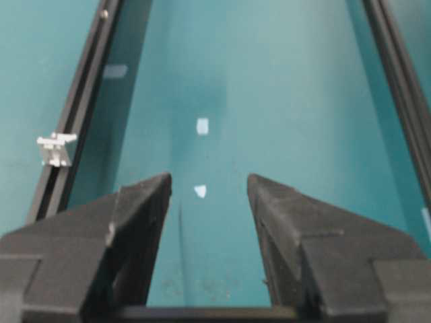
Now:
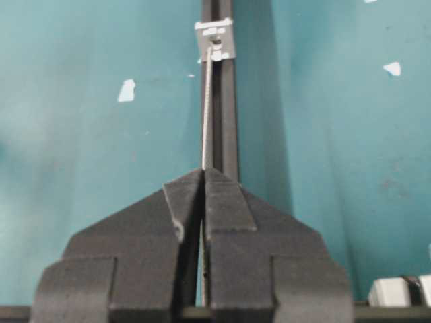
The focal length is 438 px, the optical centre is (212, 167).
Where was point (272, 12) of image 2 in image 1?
[125, 125]
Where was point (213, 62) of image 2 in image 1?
[52, 166]
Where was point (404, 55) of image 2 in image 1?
[212, 181]
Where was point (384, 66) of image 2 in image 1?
[195, 188]
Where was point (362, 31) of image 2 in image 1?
[188, 155]
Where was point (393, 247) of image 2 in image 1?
out of view
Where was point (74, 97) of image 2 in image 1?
out of view
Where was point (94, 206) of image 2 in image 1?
out of view
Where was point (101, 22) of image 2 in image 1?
out of view
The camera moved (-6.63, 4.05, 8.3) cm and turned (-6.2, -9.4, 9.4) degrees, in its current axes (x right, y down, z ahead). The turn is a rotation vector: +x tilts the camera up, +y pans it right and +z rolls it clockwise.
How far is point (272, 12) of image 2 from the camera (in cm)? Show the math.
Same point in image 1: (125, 125)
Lens distortion: small
With the camera's turn undone = (125, 125) rotated by (6.2, 9.4, -9.4) degrees = (187, 87)
Disparity in x = 187 - 272 = -85 px
Pixels from centre = 187 - 212 = -25 px
Depth = (focal length * move right - pixels from centre * move ahead) / disparity = (438 * (-6.63) - (-25) * 8.3) / (-85) = (-2903.94 - (-207.5)) / (-85) = -2696.44 / (-85) = 31.7 cm
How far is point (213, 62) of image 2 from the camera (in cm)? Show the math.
Same point in image 1: (52, 166)
Lens distortion: small
With the camera's turn undone = (52, 166) rotated by (6.2, 9.4, -9.4) degrees = (127, 139)
Disparity in x = 127 - 213 = -86 px
Pixels from centre = 127 - 212 = -85 px
Depth = (focal length * move right - pixels from centre * move ahead) / disparity = (438 * (-6.63) - (-85) * 8.3) / (-86) = (-2903.94 - (-705.5)) / (-86) = -2198.44 / (-86) = 25.6 cm
